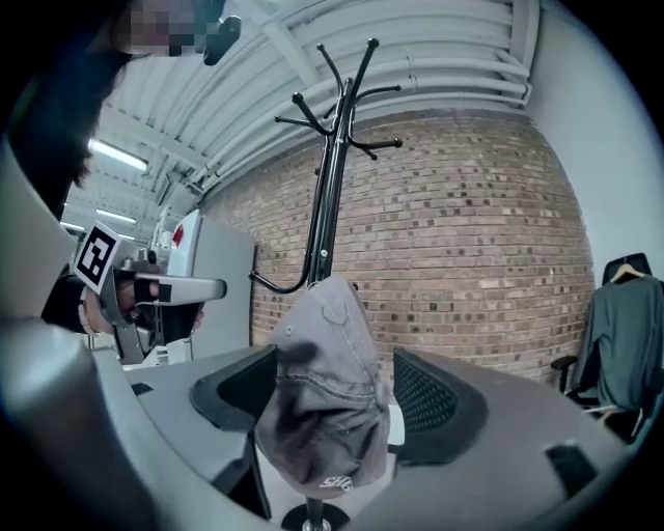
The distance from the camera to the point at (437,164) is 810 mm.
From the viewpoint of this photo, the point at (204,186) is 1756 mm away.
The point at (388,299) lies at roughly 839 mm from the camera.
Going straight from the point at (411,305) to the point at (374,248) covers 388 mm.
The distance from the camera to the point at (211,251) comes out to 903 mm.
